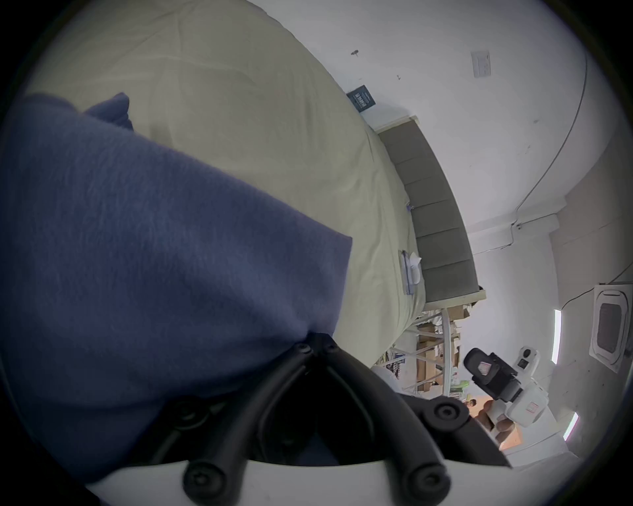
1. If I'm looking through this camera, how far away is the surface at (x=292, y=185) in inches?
Around 6.5 inches
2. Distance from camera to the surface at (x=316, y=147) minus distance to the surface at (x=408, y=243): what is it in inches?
Around -20.7 inches
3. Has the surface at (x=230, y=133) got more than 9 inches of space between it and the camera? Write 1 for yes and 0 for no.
0
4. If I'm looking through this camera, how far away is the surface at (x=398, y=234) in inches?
Around 23.6 inches
